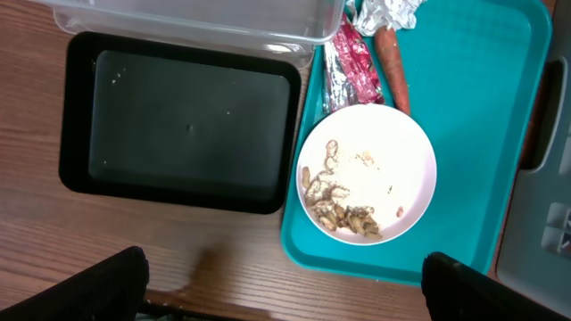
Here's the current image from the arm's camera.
What's the actual width across the white plate?
Options: 31.1 cm | 11.1 cm | 6.6 cm | 18.6 cm
-> 18.6 cm
What's the black tray @ 177,130's width?
Options: 15.9 cm | 27.8 cm | 9.1 cm
-> 27.8 cm
